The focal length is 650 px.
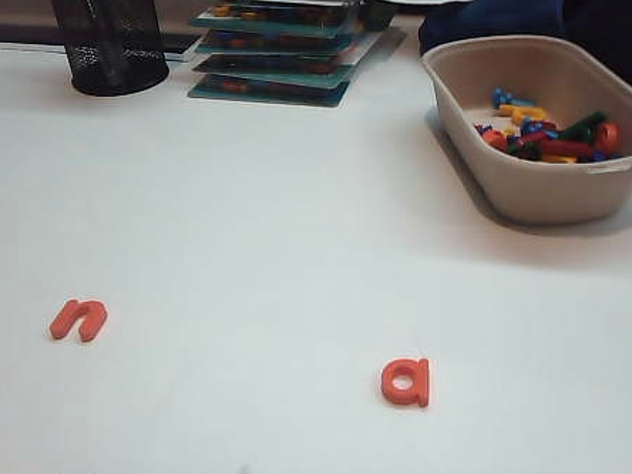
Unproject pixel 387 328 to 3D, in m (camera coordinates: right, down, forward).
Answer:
(0.035, 0.045, 0.314)

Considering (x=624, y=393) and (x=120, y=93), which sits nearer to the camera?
(x=624, y=393)

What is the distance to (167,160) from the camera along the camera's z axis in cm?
46.4

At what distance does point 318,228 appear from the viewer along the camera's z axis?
1.269ft

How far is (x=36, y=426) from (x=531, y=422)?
208 mm

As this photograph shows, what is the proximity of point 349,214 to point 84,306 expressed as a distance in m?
0.16

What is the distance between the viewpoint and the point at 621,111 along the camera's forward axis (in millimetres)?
404

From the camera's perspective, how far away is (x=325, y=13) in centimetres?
55.5

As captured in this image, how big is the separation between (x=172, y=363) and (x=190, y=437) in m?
0.04

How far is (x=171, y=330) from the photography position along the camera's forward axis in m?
0.32

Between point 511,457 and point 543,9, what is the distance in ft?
1.21

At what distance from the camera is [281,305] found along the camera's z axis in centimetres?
33.2

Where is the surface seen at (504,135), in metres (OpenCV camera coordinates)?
(0.127, -0.068, 0.440)

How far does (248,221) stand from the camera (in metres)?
0.40

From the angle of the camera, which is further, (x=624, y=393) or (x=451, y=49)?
(x=451, y=49)

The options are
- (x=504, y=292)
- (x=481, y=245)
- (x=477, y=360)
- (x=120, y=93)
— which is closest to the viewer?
(x=477, y=360)

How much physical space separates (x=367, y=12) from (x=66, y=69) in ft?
0.94

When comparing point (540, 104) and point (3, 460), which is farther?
point (540, 104)

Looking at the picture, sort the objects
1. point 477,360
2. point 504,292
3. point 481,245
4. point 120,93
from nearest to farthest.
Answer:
point 477,360, point 504,292, point 481,245, point 120,93

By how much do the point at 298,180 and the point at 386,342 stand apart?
161 millimetres

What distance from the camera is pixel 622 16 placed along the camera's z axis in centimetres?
45.1

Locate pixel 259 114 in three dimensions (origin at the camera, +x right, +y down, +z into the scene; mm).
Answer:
(-45, -97, 519)

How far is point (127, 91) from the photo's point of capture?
0.56 meters
